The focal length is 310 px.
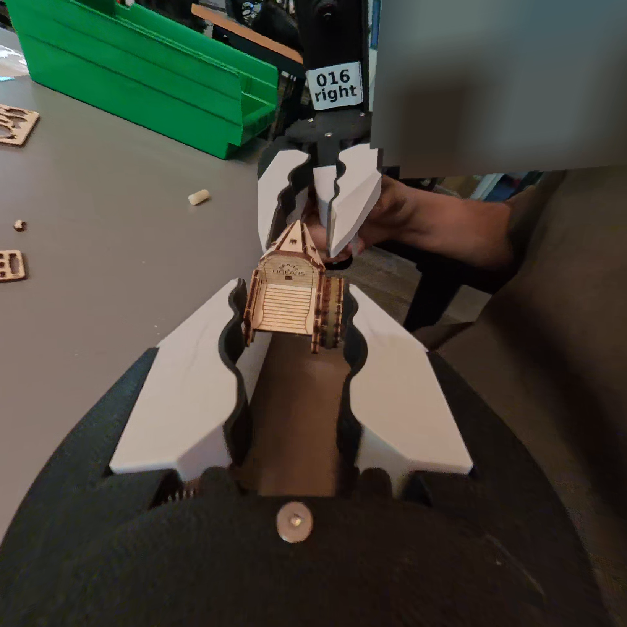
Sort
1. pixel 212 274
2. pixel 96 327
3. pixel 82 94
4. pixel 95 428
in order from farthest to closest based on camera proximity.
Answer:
pixel 82 94 > pixel 212 274 > pixel 96 327 > pixel 95 428

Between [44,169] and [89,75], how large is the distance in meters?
0.200

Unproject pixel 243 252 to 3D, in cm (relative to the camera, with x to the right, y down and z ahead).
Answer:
(-6.7, -5.8, 28.6)

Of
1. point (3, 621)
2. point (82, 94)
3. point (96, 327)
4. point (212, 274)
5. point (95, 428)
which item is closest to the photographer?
point (3, 621)

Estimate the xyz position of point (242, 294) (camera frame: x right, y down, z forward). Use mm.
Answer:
(-30, -8, 123)

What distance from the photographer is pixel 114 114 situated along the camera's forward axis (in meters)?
0.397

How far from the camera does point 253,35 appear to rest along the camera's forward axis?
1244 mm

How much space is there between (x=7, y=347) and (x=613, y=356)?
291 millimetres

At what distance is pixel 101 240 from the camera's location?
22.9 centimetres

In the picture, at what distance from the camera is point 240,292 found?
124mm

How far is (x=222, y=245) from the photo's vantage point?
280 mm

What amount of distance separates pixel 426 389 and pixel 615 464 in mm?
115

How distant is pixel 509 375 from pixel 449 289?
0.246 metres

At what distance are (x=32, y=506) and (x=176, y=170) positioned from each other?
0.375 m

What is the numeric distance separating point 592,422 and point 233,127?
1.443 ft

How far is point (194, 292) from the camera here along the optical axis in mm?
228

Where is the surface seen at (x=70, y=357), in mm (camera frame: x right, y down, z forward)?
(-133, 24, 160)

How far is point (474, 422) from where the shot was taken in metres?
0.073

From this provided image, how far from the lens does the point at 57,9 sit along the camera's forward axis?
32.3 centimetres

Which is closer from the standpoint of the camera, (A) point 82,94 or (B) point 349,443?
(B) point 349,443

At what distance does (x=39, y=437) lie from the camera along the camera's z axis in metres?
0.132

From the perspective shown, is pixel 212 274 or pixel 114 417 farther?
pixel 212 274

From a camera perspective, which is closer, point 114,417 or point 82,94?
point 114,417
